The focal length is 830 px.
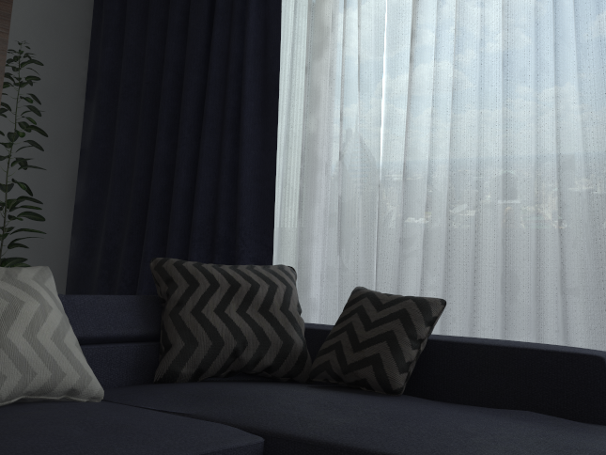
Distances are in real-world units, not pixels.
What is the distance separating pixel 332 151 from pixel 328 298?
0.71 metres

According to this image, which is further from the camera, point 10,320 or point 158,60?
point 158,60

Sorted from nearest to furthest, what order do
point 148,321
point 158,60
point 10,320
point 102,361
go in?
point 10,320 < point 102,361 < point 148,321 < point 158,60

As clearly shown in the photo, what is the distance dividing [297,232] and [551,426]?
6.82 feet

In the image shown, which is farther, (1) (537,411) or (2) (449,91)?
(2) (449,91)

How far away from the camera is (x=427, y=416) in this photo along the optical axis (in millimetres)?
2364

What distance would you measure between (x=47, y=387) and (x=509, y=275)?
1.86 meters

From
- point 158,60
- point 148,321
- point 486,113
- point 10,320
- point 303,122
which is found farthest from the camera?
point 158,60

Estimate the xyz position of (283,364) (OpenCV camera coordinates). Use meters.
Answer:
(-0.07, 0.49, 3.10)

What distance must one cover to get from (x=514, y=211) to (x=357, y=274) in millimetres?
866

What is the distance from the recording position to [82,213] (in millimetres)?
5139

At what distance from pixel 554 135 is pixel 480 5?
70 centimetres

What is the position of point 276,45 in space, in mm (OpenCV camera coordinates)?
(-140, -949, 4285)

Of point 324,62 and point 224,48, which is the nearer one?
point 324,62

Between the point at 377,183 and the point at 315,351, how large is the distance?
0.98m

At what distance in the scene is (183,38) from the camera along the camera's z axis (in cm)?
477

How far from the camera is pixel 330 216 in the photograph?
4063 millimetres

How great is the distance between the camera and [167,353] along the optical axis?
299 cm

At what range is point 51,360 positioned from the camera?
2443 mm

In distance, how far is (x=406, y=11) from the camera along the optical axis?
3874 mm

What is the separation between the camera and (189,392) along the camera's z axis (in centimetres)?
272

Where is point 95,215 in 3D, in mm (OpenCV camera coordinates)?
(-1243, -78, 5108)

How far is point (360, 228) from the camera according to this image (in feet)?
13.0
